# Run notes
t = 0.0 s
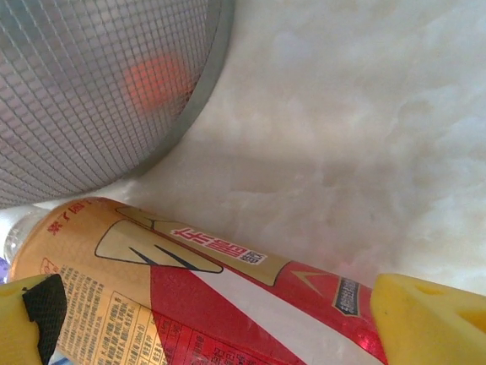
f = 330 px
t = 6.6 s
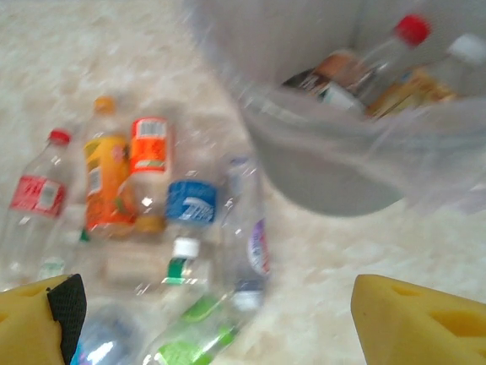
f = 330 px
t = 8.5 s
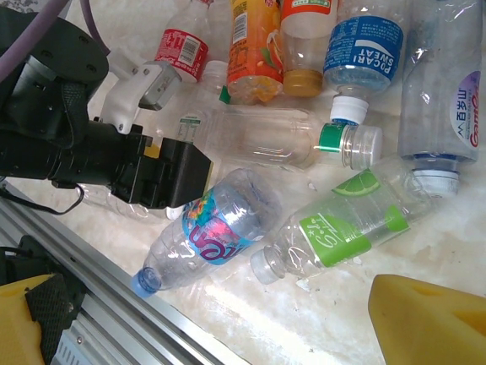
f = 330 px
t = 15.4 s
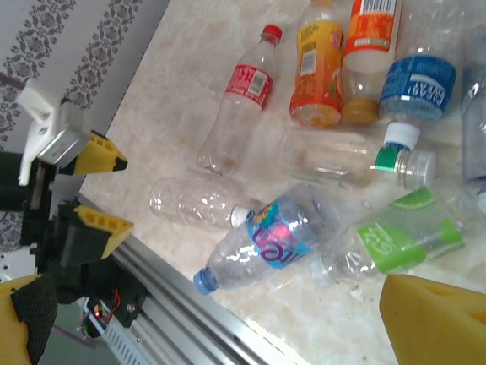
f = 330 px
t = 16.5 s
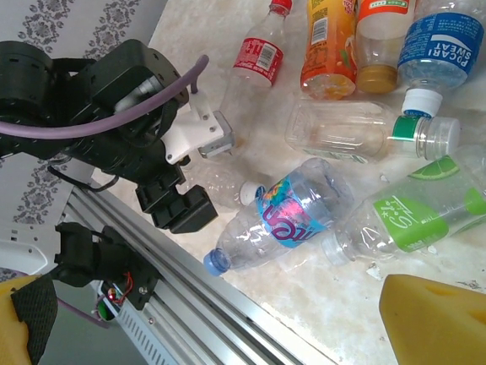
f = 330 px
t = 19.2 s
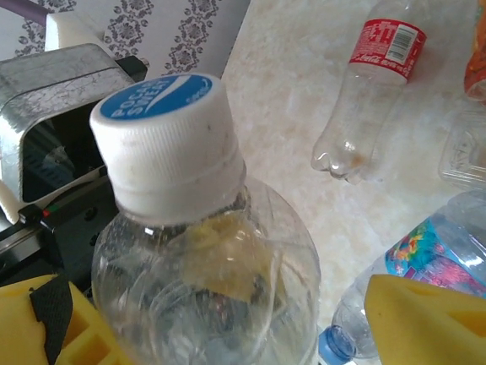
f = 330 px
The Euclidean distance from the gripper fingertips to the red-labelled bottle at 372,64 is thirty-one centimetres.
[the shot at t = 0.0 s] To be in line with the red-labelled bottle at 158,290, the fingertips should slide two centimetres left.
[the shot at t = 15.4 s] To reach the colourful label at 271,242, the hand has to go right.
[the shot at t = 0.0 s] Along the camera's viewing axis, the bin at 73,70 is ten centimetres out.
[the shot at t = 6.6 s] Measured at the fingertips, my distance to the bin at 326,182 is twenty-three centimetres.
